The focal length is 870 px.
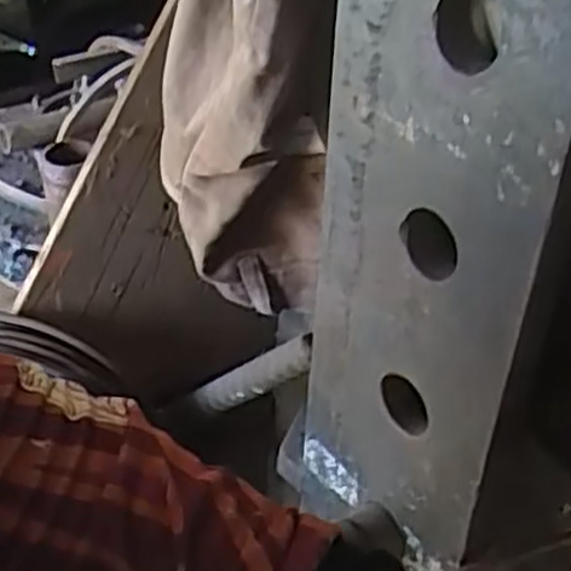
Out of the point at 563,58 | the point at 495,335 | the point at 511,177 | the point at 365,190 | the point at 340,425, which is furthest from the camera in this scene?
the point at 340,425

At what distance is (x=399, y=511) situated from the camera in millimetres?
464

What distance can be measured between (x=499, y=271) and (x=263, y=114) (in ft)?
0.471

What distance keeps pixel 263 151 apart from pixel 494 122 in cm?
14.2

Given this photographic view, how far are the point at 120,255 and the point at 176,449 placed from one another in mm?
304

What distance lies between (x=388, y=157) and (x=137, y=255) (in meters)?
0.291

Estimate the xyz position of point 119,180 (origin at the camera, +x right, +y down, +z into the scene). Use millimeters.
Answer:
(-118, -74, 618)

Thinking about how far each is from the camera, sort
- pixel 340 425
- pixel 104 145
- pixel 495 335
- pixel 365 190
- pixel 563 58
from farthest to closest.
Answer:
pixel 104 145 → pixel 340 425 → pixel 365 190 → pixel 495 335 → pixel 563 58

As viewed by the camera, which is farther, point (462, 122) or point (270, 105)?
point (270, 105)

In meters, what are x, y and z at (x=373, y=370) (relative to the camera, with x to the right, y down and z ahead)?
(0.044, 0.042, 0.437)

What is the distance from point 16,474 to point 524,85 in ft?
0.704

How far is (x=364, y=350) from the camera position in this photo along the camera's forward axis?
0.436 m

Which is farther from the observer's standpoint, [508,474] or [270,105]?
[508,474]

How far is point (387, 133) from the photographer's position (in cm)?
36.1

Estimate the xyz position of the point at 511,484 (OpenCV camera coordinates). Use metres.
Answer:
(0.130, 0.114, 0.507)

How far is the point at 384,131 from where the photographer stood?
0.362 metres

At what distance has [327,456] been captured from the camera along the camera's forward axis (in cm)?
50.3

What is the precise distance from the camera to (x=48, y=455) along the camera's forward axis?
0.966 ft

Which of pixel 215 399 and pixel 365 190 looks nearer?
pixel 365 190

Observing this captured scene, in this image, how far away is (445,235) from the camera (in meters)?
0.357

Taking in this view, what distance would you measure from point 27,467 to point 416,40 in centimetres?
20.5

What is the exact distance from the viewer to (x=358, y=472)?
482 millimetres

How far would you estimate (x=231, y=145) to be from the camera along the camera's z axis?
1.410 ft
